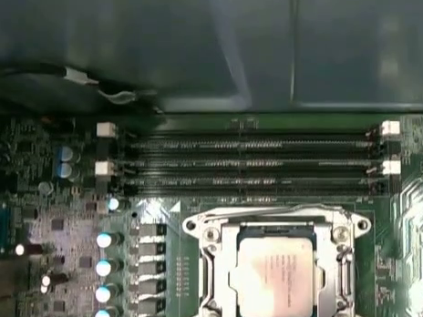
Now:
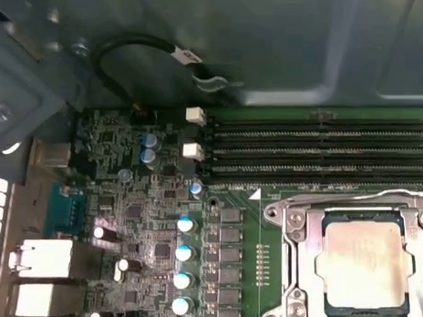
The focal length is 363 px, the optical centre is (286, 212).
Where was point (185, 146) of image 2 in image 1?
[97, 164]
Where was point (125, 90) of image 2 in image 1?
[30, 106]
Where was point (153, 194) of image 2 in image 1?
[75, 207]
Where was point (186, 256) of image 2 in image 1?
[106, 270]
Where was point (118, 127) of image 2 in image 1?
[35, 137]
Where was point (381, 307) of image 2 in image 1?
out of view
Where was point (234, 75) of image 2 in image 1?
[145, 85]
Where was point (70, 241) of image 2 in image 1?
out of view
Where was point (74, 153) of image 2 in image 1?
out of view
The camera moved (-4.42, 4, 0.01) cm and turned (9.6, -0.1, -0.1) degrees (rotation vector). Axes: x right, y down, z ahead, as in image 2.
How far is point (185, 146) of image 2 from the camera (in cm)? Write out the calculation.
In image 1: (97, 164)
Lens distortion: small
Corrected for the turn = (97, 164) rotated by (-9.6, 0.1, 0.1) degrees = (99, 225)
Parallax in x = 99 - 185 = -86 px
Pixels from centre = 99 - 286 = -187 px
Depth = (focal length × move right - pixels from centre × move ahead) / parallax = (363 × (-4.42) - (-187) × 0.01) / (-86) = (-1604.46 - (-1.87)) / (-86) = -1602.59 / (-86) = 18.6 cm
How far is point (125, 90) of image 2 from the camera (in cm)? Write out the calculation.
In image 1: (30, 106)
Lens distortion: small
Corrected for the turn = (30, 106) rotated by (-9.6, 0.1, 0.1) degrees = (40, 169)
Parallax in x = 40 - 125 = -85 px
Pixels from centre = 40 - 286 = -246 px
Depth = (focal length × move right - pixels from centre × move ahead) / parallax = (363 × (-4.42) - (-246) × 0.01) / (-85) = (-1604.46 - (-2.46)) / (-85) = -1602 / (-85) = 18.8 cm
